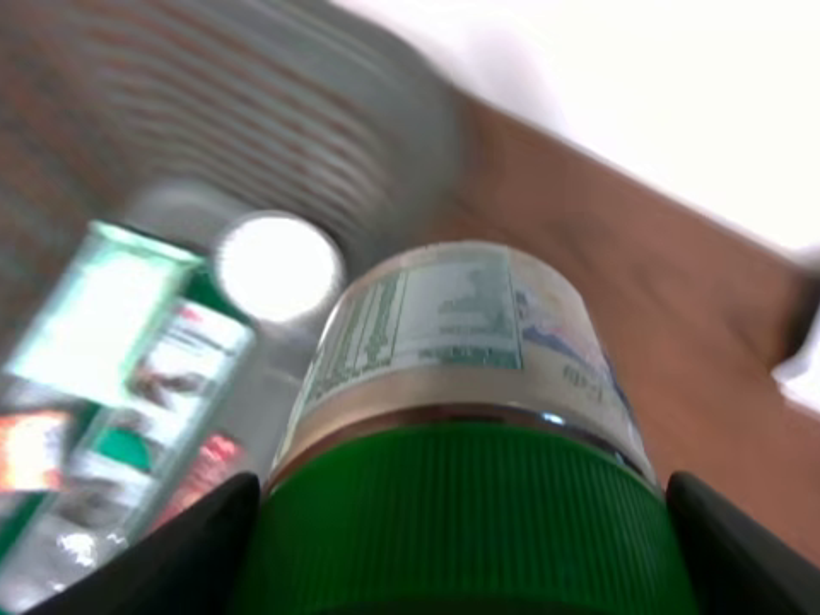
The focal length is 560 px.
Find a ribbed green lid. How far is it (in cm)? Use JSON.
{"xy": [446, 518], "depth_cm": 6.1}
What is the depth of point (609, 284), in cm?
56.8
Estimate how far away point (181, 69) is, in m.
0.446
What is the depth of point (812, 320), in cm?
58.7
